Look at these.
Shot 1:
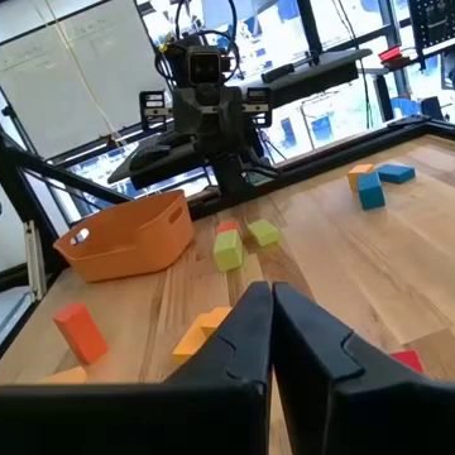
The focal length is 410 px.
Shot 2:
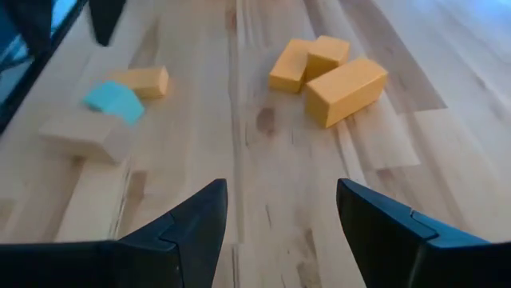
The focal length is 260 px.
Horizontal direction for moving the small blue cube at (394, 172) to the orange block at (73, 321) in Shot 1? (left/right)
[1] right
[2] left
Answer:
2
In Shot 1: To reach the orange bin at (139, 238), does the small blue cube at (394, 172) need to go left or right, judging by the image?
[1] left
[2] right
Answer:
1
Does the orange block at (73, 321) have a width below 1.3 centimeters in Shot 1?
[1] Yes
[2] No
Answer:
2
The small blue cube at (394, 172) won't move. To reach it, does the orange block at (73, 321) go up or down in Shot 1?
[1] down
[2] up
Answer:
2
